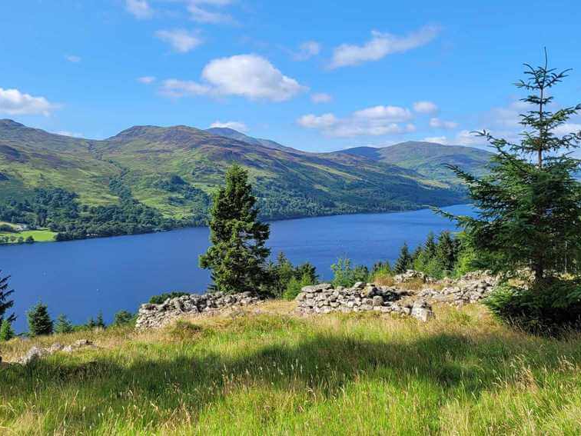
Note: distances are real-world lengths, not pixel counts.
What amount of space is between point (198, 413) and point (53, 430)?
62.4 inches

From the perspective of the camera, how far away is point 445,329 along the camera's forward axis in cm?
904

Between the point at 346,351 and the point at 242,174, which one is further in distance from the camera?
the point at 242,174

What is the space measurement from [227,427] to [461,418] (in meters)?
2.46

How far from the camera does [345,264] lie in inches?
1928

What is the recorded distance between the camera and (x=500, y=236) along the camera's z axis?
9451mm

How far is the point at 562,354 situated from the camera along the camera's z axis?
603 cm

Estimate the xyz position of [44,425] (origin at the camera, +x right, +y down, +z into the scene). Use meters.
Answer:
(-2.81, 2.39, 4.22)

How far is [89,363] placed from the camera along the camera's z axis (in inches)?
305

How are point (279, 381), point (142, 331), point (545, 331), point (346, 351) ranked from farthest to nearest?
point (142, 331) > point (545, 331) > point (346, 351) > point (279, 381)

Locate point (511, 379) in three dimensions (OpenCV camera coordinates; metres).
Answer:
(3.09, 2.26, 4.72)

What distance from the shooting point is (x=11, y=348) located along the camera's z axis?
1214 centimetres

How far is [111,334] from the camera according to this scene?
530 inches

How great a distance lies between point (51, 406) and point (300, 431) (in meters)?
3.59

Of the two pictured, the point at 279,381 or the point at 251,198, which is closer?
the point at 279,381

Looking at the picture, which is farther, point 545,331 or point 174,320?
point 174,320

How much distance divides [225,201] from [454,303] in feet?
75.2

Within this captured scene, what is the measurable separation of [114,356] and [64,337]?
8053 millimetres

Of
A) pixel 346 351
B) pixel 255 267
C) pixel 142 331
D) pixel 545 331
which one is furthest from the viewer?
pixel 255 267

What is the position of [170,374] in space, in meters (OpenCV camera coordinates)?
(-2.17, 2.87, 6.59)

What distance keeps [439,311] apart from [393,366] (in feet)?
30.1

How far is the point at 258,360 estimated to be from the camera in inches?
272

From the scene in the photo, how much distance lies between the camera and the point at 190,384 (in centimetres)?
588
